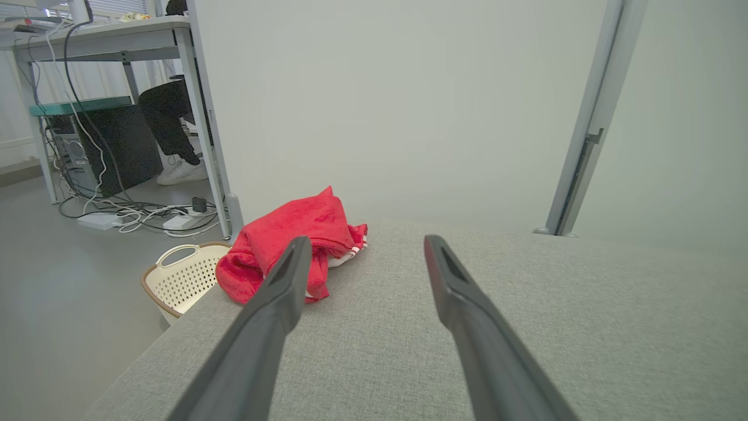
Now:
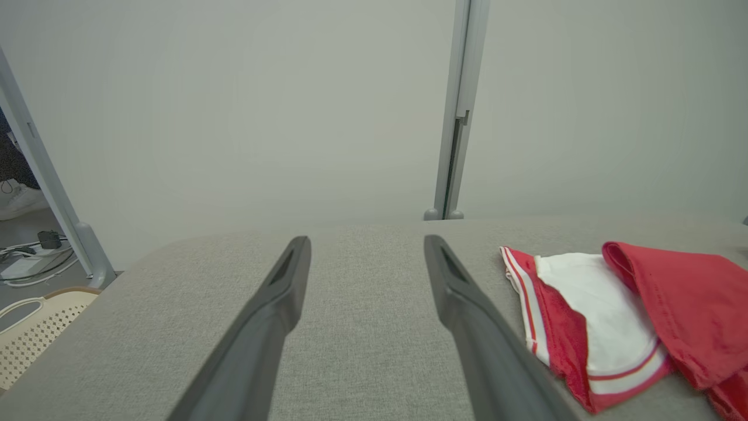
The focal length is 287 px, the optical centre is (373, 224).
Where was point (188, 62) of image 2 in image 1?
[339, 69]
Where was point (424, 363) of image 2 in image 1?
[551, 353]
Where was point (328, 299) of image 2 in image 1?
hidden
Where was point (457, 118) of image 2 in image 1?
[587, 136]
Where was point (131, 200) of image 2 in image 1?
[272, 181]
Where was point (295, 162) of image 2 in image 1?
[412, 163]
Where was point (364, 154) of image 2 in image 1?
[480, 162]
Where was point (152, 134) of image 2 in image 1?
[299, 128]
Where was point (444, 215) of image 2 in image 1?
[555, 236]
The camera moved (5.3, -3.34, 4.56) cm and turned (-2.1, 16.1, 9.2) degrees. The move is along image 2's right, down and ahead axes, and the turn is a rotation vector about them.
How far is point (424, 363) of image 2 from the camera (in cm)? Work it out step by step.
Same point in image 1: (551, 353)
Lens distortion: small
Without the rotation = (551, 353) rotated by (2.1, -16.1, -9.2) degrees = (467, 306)
Disparity in y = 306 - 363 = -57 px
Pixels from centre = 306 - 224 = 82 px
Depth = (focal length · move down - pixels from centre · move ahead) / disparity = (287 · (-3.34) - 82 · 4.56) / (-57) = (-958.58 - 373.92) / (-57) = -1332.5 / (-57) = 23.4 cm
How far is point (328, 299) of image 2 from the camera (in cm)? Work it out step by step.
Same point in image 1: hidden, so can't triangulate
Depth by eye ≈ 30.5 cm
